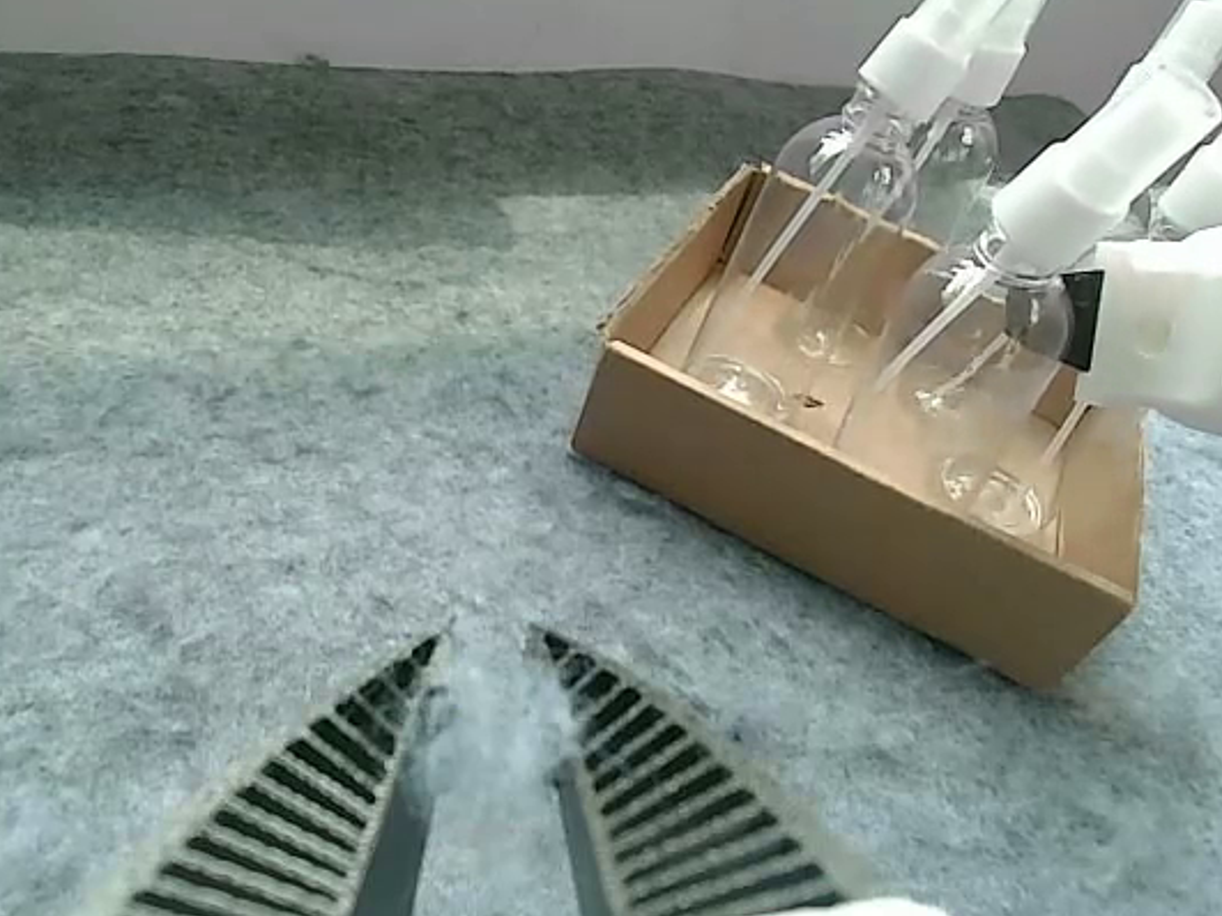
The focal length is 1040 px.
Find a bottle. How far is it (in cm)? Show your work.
Pixel: (914, 70)
Edge pixels: (798, 136), (915, 196)
Size in the image = √((915 - 798)² + (196 - 136)²) = 131 px
Actual size ≈ 3.7 cm
Depth = focal length × actual size / size in the image = 1040 × 3.7 / 131 = 29.4 cm
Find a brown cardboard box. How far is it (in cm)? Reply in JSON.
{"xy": [1025, 606], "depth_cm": 27.5}
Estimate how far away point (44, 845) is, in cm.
20.0
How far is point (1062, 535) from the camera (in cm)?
34.3
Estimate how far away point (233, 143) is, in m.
0.399
